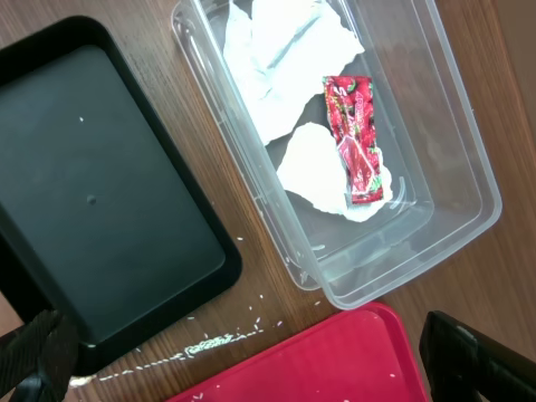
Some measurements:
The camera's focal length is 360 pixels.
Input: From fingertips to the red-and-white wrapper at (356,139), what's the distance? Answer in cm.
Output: Around 31.7 centimetres, I'd say.
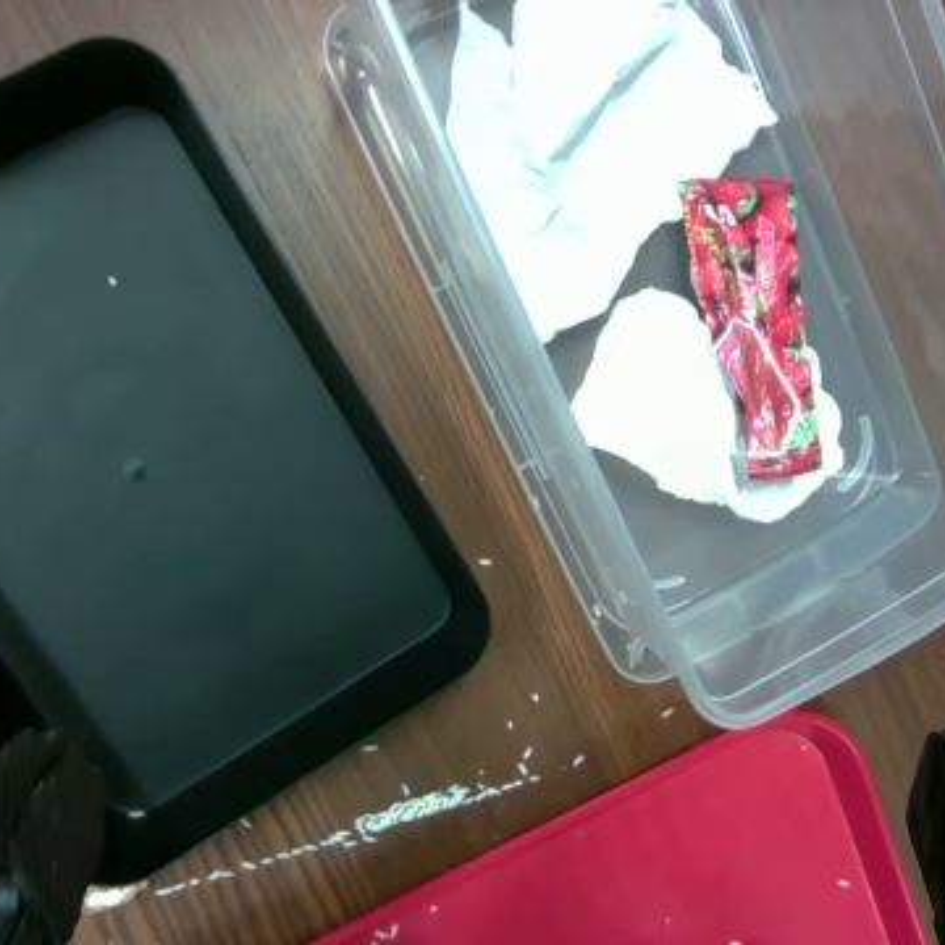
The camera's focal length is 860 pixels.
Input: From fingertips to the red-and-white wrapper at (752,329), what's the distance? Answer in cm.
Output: Around 31.5 centimetres, I'd say.
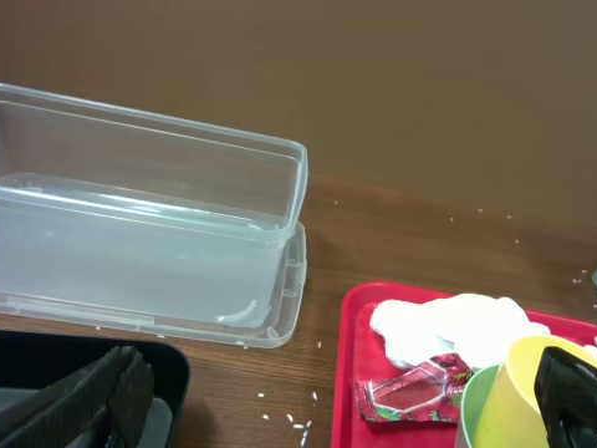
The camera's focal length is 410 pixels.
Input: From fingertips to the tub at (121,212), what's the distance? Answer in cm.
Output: Around 20.7 centimetres, I'd say.
